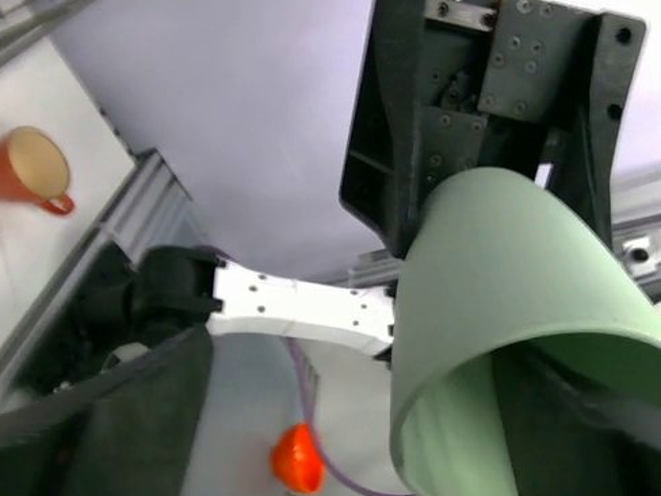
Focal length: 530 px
Horizontal alignment with the cup located at (25, 167) requires moving which way, left or right? Return JSON.

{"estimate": "left"}

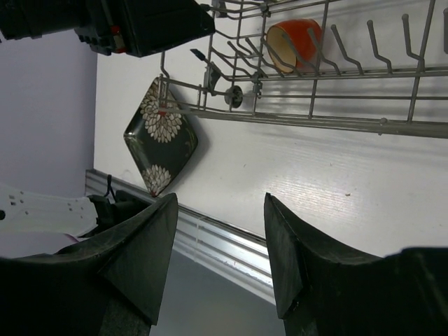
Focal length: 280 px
Horizontal alignment with the cup requires moving which way, left or right? Return JSON.

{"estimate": "right"}

